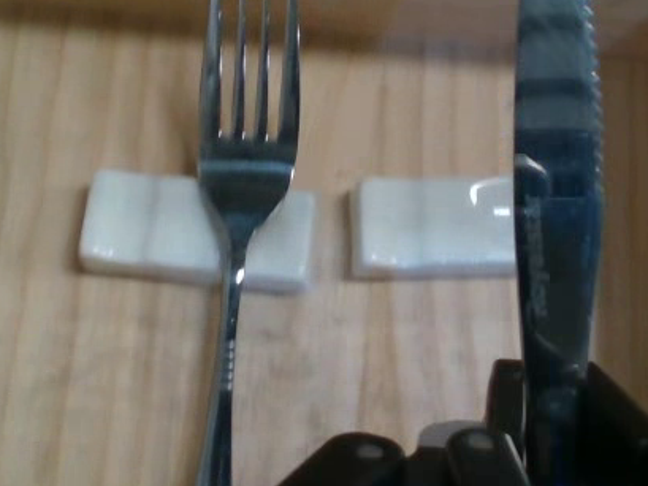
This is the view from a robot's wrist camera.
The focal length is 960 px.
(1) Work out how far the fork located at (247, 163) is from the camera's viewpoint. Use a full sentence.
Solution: In camera coordinates, the fork located at (247, 163) has a depth of 31.4 centimetres.
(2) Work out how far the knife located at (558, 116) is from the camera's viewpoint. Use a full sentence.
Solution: In camera coordinates, the knife located at (558, 116) has a depth of 16.2 centimetres.
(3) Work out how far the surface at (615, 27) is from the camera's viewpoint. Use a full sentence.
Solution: In camera coordinates, the surface at (615, 27) has a depth of 33.1 centimetres.
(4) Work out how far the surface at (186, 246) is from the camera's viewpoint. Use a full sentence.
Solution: In camera coordinates, the surface at (186, 246) has a depth of 31.3 centimetres.
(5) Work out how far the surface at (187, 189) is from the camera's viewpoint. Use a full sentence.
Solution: In camera coordinates, the surface at (187, 189) has a depth of 31.8 centimetres.
